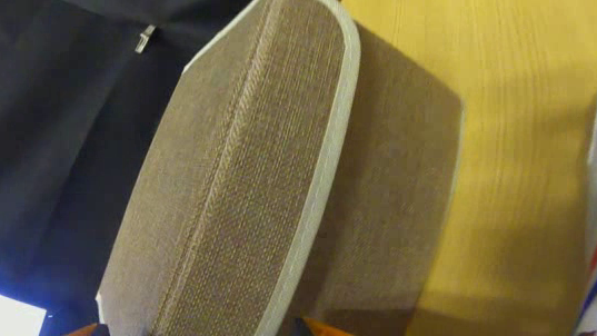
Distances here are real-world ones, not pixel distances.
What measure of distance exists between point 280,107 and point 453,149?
0.153 metres

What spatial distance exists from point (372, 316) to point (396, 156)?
108 millimetres

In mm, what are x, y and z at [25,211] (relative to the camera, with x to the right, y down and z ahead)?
(-733, 136, 782)

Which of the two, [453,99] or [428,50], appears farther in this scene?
[428,50]

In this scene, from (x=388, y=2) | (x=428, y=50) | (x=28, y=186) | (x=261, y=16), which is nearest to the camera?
(x=261, y=16)

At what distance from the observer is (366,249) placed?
19.4cm

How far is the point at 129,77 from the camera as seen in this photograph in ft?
3.082

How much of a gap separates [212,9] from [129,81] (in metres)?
0.346

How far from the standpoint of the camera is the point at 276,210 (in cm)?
15.0

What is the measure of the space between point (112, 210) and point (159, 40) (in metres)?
0.601

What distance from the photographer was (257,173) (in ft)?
0.481

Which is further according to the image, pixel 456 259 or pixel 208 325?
pixel 456 259

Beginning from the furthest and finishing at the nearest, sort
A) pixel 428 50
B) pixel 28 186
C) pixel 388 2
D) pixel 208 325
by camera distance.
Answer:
pixel 28 186 → pixel 388 2 → pixel 428 50 → pixel 208 325

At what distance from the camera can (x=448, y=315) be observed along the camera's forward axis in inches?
8.10

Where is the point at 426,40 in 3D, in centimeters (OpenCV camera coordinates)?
(13.4, -14.1, 32.8)

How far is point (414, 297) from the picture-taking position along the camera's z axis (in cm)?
22.3

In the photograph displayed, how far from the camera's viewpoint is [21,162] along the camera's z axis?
2.567 ft

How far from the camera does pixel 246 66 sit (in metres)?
0.153

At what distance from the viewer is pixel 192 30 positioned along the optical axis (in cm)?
98.9

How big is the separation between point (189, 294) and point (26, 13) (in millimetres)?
1148

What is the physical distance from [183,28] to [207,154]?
100.0cm

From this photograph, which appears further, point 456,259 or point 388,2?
point 388,2

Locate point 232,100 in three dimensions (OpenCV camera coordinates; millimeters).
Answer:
(-27, -32, 149)
